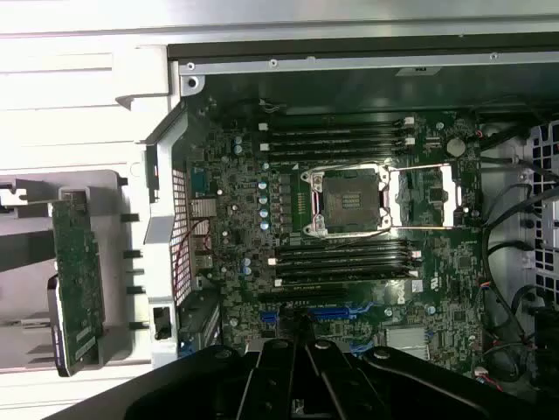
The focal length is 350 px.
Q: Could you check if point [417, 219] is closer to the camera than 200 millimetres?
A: No.
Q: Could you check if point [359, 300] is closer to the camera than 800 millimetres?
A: Yes.
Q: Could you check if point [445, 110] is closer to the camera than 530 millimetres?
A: Yes.
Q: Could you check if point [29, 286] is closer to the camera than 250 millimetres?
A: No.
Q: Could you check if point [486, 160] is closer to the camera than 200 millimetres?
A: No.
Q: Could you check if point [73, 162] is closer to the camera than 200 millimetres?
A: No.
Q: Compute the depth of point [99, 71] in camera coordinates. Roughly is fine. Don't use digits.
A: Three hundred sixty-nine millimetres.
